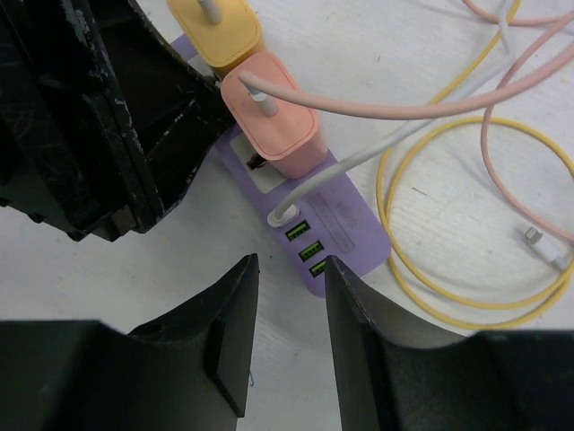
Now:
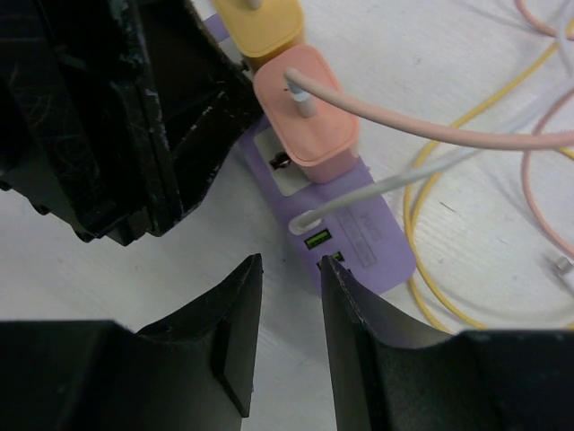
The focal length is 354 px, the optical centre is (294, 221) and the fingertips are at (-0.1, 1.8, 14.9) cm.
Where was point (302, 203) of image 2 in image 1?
[279, 198]
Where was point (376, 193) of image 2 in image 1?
[337, 174]
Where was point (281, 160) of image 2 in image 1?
[258, 161]
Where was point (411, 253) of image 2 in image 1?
[386, 237]
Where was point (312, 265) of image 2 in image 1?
[295, 256]
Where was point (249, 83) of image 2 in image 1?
[218, 90]
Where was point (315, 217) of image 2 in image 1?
[287, 205]
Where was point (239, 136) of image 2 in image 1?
[215, 141]
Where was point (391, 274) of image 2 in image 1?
[369, 257]
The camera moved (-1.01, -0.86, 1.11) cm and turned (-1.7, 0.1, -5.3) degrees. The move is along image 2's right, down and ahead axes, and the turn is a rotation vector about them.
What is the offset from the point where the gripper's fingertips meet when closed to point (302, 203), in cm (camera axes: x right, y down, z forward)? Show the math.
Same point in image 1: (279, 198)
Lens distortion: small
With the camera's turn undone = (279, 198) rotated by (1.7, -0.1, 5.3) degrees = (281, 186)
Disparity in x = 281 − 302 = -21 px
Pixels from centre = 281 − 294 = -13 px
Depth = (focal length × move right − pixels from centre × move ahead) ÷ disparity = (354 × (-1.01) − (-13) × 1.11) ÷ (-21) = (-357.54 − (-14.43)) ÷ (-21) = -343.11 ÷ (-21) = 16.3 cm
Right of the camera = (x − centre x) × depth ÷ focal length = (302 − 294) × 16.3 ÷ 354 = 0.4 cm
Down from the camera = (y − centre y) × depth ÷ focal length = (203 − 221) × 16.3 ÷ 354 = -0.8 cm
From the fingertips = (right, down, depth) − fingertips = (0.4, -0.8, 16.3) − (-0.1, 1.8, 14.9) = (0.5, -2.6, 1.4) cm
Would closing now pinch that exact spot? no
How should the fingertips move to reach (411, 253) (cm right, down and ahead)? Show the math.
Same point in image 1: (386, 237)
Lens distortion: small
With the camera's turn undone = (386, 237) rotated by (1.7, -0.1, 5.3) degrees = (384, 235)
Disparity in x = 384 − 411 = -27 px
Pixels from centre = 384 − 294 = 90 px
Depth = (focal length × move right − pixels from centre × move ahead) ÷ disparity = (354 × (-1.01) − 90 × 1.11) ÷ (-27) = (-357.54 − 99.9) ÷ (-27) = -457.44 ÷ (-27) = 16.9 cm
Right of the camera = (x − centre x) × depth ÷ focal length = (411 − 294) × 16.9 ÷ 354 = 5.6 cm
Down from the camera = (y − centre y) × depth ÷ focal length = (253 − 221) × 16.9 ÷ 354 = 1.5 cm
From the fingertips = (right, down, depth) − fingertips = (5.6, 1.5, 16.9) − (-0.1, 1.8, 14.9) = (5.7, -0.3, 2.0) cm
Would closing now pinch that exact spot? no
